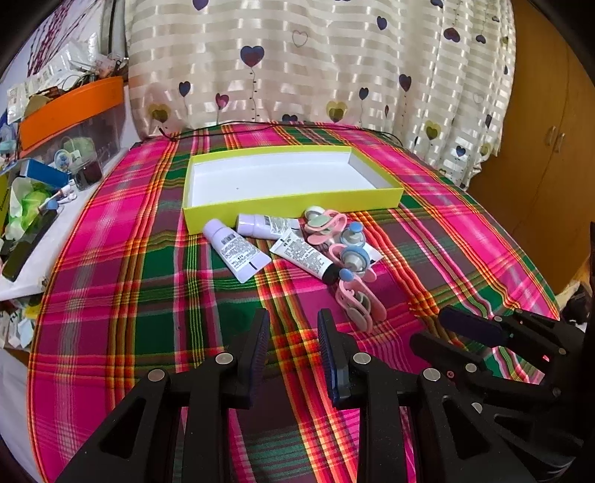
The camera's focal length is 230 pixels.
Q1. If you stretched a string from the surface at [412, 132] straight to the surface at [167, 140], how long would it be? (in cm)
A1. 79.2 cm

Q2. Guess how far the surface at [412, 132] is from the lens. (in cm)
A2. 66.2 cm

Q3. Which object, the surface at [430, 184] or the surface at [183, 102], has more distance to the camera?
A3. The surface at [183, 102]

